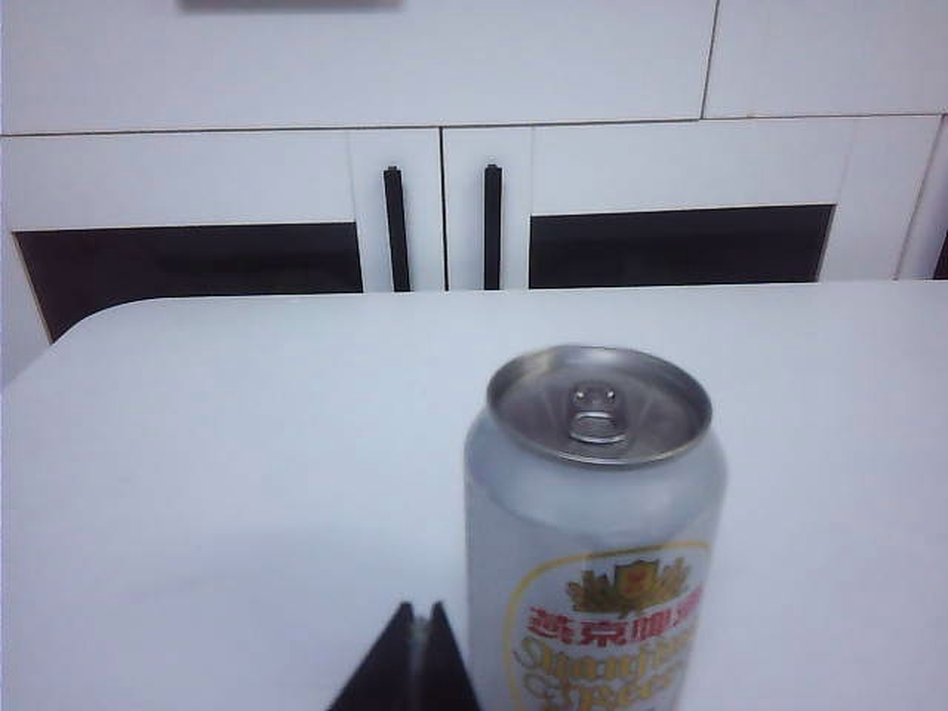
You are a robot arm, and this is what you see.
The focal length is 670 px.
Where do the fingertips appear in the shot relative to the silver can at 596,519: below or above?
Below
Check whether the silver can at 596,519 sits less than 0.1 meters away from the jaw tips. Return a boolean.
True
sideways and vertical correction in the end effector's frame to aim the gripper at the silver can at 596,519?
0.034 meters right; 0.028 meters down
